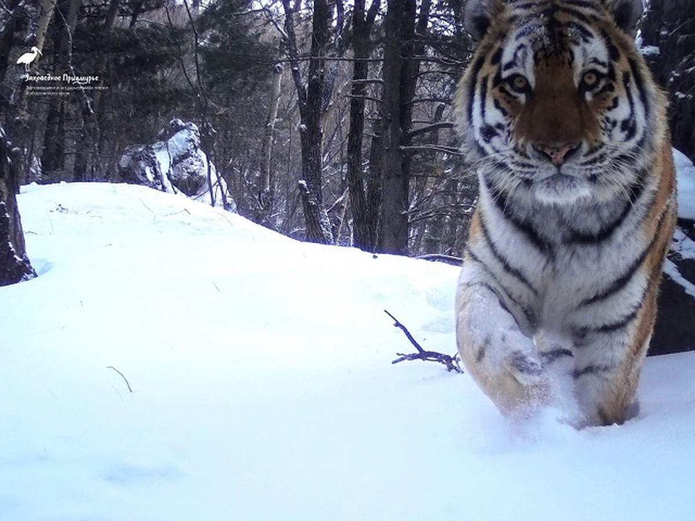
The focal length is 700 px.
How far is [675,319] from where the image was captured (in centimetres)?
294

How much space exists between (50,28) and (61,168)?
3428 mm

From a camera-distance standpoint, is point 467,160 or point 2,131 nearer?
point 467,160

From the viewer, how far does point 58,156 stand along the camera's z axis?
18.0 metres

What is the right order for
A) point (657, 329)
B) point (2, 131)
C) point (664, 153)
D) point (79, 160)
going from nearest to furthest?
point (664, 153)
point (657, 329)
point (2, 131)
point (79, 160)

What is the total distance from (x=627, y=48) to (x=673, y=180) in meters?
0.57

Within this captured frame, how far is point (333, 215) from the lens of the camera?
19.3 meters

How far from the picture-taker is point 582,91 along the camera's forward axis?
2.13 meters

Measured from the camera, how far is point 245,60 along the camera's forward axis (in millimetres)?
10930

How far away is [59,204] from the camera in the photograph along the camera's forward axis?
6.73 meters

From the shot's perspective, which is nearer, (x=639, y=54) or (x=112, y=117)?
(x=639, y=54)

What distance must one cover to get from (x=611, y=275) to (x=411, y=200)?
18211 mm

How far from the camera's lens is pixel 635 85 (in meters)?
2.28

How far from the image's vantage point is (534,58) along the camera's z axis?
2188mm

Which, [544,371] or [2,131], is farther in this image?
[2,131]

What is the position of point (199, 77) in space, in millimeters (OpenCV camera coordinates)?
(-1706, -2113, 8125)

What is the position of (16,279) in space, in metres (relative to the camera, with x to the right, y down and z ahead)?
(-1.97, 0.12, 4.19)

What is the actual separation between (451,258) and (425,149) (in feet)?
11.2

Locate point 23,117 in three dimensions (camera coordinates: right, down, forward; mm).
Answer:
(-6307, -2779, 13719)

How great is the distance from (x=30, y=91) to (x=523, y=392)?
16195 millimetres

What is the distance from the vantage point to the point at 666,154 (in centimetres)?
254

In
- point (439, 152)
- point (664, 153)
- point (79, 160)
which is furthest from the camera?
point (79, 160)

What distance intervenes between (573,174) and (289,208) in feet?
70.8
